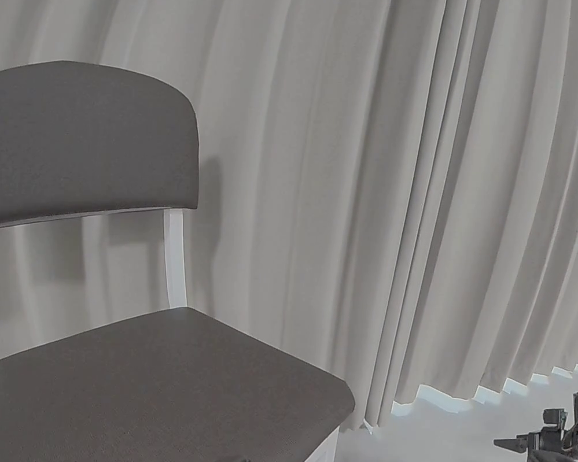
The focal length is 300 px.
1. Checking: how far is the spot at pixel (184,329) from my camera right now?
0.432 meters
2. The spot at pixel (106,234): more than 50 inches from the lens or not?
no
